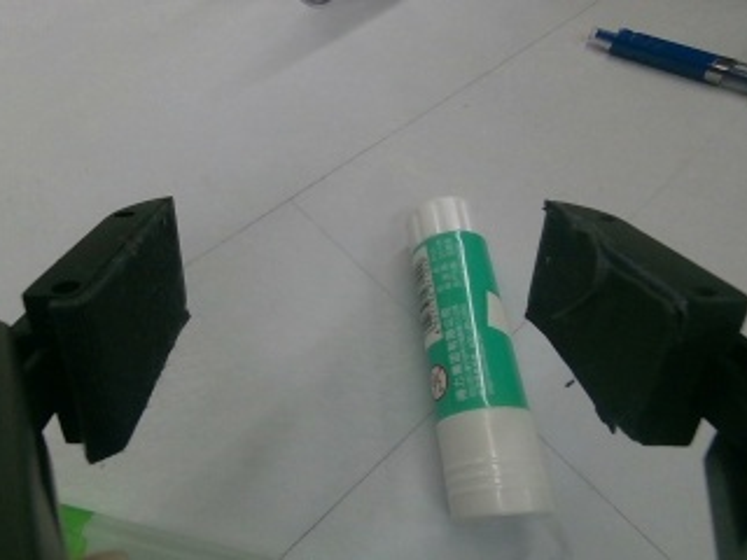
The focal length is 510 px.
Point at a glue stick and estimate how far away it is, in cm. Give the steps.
Location: (470, 351)
Edges: (439, 200), (502, 513)
Size in pixels = √((502 - 439)² + (513 - 200)²) = 319 px
Real size ≈ 9.3 cm
Distance = focal length · real size / size in pixels = 510 · 9.3 / 319 = 14.9 cm
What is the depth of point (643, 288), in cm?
7.6
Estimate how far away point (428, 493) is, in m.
0.143
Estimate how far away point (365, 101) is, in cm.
22.5
